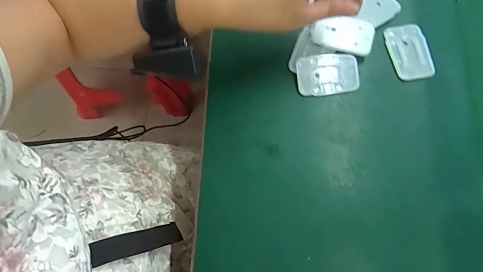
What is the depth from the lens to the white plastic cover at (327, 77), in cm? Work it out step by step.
Edges: (296, 74), (359, 74)
Real size parallel to the image plane ≈ 7.1 cm
Size in the image = 359 − 296 = 63 px
Focal length ≈ 330 px
Distance from the camera = focal length × real size ÷ size in the image = 330 × 7.1 ÷ 63 = 37.2 cm
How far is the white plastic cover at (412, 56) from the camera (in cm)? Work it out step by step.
Edges: (400, 25), (417, 79)
Real size parallel to the image plane ≈ 6.7 cm
Size in the image = √((417 − 400)² + (79 − 25)²) = 57 px
Distance from the camera = focal length × real size ÷ size in the image = 330 × 6.7 ÷ 57 = 38.8 cm
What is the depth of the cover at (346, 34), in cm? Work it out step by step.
Edges: (311, 25), (373, 41)
Real size parallel to the image plane ≈ 7.4 cm
Size in the image = √((373 − 311)² + (41 − 25)²) = 64 px
Distance from the camera = focal length × real size ÷ size in the image = 330 × 7.4 ÷ 64 = 38.2 cm
